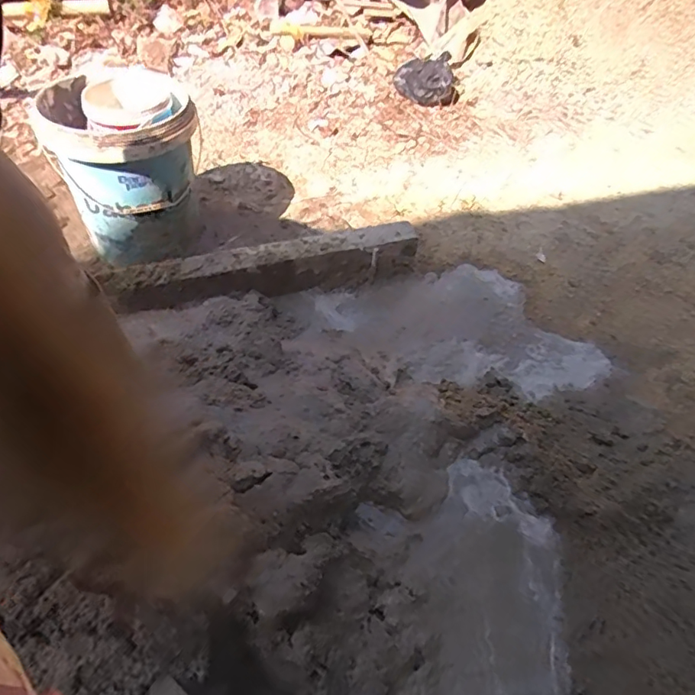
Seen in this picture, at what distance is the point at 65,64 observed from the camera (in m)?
1.876

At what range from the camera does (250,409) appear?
0.883 meters

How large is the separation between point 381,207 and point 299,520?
1004mm

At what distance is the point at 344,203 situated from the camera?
58.86 inches

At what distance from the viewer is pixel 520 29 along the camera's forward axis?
1993 millimetres

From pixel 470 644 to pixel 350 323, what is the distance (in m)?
0.678

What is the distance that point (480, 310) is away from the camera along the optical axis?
1.292 m

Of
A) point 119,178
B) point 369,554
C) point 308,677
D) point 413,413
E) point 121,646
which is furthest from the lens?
point 119,178

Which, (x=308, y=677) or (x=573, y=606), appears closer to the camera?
(x=308, y=677)

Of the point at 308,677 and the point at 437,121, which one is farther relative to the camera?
the point at 437,121

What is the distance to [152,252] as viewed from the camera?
1.233m

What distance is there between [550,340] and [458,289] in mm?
251

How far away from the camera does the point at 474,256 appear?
1428mm

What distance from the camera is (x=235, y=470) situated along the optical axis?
2.530 ft

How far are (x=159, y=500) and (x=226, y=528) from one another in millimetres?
98

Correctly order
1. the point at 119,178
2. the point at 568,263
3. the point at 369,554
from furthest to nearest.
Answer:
the point at 568,263 > the point at 119,178 > the point at 369,554

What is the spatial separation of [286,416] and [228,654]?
1.168ft

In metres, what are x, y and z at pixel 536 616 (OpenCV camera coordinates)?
(0.295, 0.420, 0.822)

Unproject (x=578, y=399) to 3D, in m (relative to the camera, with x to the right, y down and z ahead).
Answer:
(0.508, 0.113, 1.159)

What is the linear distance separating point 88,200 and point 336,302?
1.903 feet

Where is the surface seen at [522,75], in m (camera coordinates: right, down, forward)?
(0.669, -1.039, 2.010)

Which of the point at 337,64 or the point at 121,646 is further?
the point at 337,64

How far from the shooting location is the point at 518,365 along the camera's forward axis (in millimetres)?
1195
